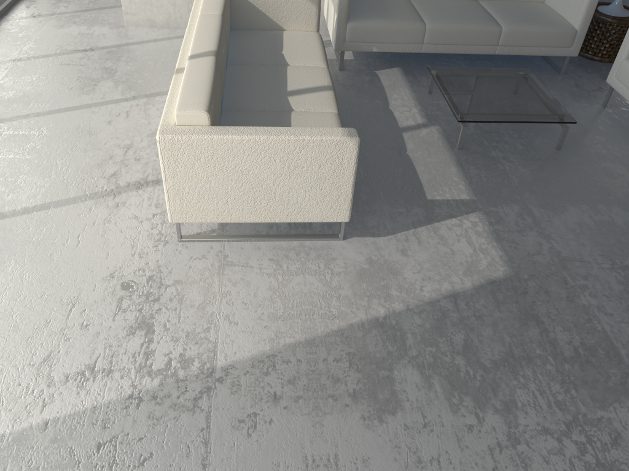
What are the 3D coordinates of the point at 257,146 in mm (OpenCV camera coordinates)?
(-228, -355, 2162)

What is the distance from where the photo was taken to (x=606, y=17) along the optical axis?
4314mm

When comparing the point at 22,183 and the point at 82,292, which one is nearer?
the point at 82,292

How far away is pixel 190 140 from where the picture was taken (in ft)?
6.97

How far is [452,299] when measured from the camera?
2339mm

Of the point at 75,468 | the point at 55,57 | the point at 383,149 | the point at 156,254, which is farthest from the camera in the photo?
the point at 55,57

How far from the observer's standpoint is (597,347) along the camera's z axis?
2.18m

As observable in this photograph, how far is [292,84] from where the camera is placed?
9.82 feet

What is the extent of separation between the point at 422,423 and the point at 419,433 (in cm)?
4

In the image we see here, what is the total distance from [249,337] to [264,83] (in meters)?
1.51

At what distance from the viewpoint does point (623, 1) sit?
474 cm

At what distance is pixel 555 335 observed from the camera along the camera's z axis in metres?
2.22

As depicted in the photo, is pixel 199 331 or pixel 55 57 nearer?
pixel 199 331

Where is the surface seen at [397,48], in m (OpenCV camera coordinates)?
(0.61, -1.38, 4.00)

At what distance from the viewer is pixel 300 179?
228 cm

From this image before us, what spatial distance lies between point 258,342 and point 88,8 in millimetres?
4048

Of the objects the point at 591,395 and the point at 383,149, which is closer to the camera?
the point at 591,395

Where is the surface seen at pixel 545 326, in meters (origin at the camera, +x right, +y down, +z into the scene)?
(0.96, 0.38, 2.25)

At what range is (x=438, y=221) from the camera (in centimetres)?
275

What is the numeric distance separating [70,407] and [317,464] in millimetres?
856

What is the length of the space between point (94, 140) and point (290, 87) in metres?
1.19

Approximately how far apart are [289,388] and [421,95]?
2582mm

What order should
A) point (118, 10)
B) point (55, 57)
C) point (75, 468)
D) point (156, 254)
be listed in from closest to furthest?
point (75, 468)
point (156, 254)
point (55, 57)
point (118, 10)
